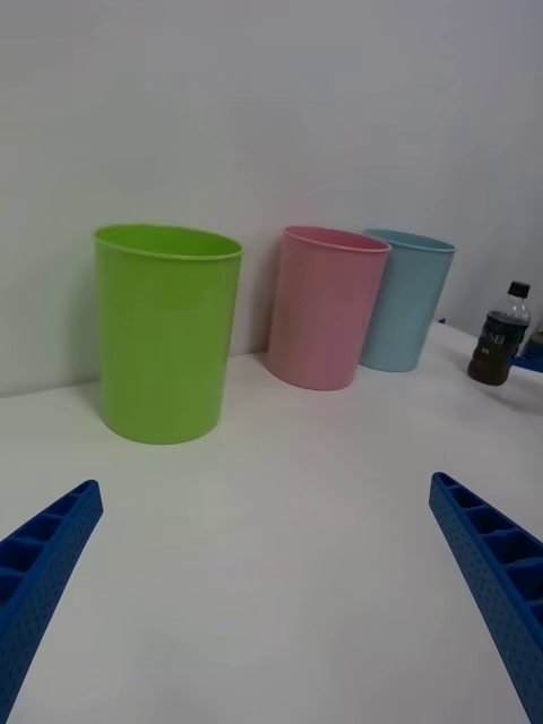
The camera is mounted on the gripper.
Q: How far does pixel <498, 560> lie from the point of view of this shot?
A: about 11 centimetres
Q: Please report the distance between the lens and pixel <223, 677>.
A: about 29 centimetres
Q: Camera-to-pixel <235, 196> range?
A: about 60 centimetres
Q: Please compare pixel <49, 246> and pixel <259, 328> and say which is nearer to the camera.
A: pixel <49, 246>
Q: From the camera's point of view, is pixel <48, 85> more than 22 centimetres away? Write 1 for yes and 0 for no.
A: 1
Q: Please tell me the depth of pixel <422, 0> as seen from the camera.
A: about 64 centimetres
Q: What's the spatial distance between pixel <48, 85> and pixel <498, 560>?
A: about 53 centimetres
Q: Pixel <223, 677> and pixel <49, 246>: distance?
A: about 45 centimetres
